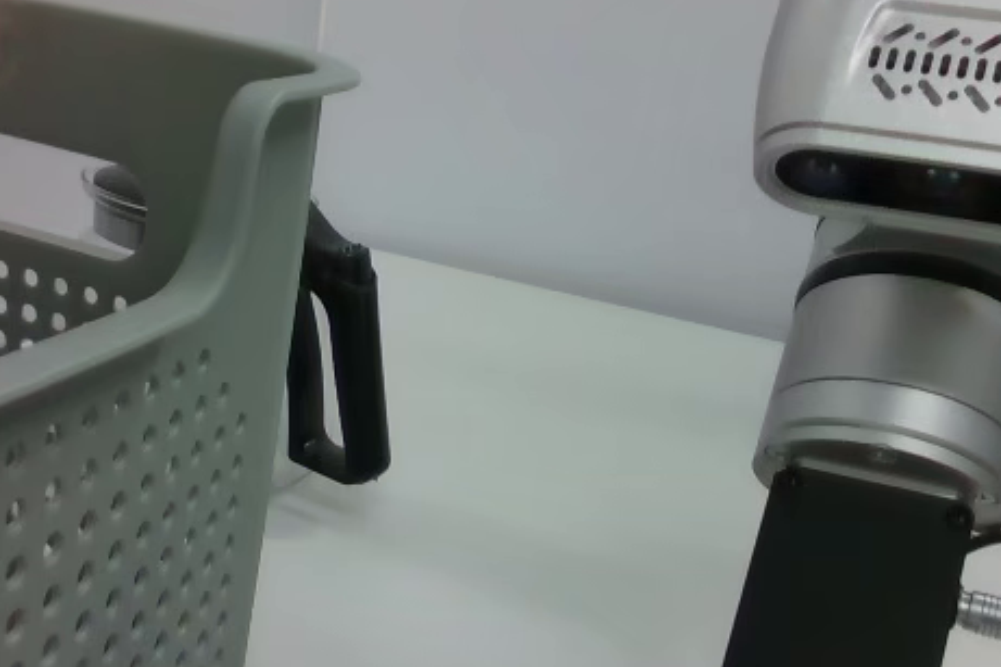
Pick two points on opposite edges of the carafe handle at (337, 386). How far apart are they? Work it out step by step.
Physical size ≈ 9.8 cm
Edges: (332, 228), (340, 482)
Size in the image = √((340 − 332)² + (482 − 228)²) = 254 px
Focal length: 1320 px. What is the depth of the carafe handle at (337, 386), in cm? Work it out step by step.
Distance = focal length × physical size / size in the image = 1320 × 9.8 / 254 = 50.9 cm
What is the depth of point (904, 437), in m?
0.279
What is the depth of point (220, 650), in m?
0.321
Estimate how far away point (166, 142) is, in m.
0.338
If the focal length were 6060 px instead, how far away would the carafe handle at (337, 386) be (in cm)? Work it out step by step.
Distance = focal length × physical size / size in the image = 6060 × 9.8 / 254 = 233.8 cm
